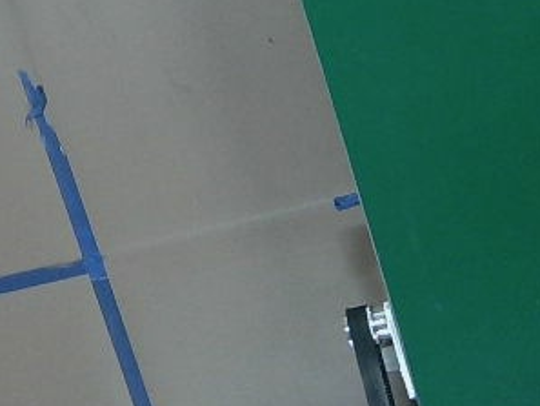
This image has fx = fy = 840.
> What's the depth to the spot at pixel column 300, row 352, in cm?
46.7cm.
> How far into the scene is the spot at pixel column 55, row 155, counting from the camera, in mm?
452mm.
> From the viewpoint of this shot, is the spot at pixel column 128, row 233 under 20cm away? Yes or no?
No.
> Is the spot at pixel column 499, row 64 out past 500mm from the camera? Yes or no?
No.
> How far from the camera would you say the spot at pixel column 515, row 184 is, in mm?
352mm.
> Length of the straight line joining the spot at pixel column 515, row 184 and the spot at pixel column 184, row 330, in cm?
20.8cm.
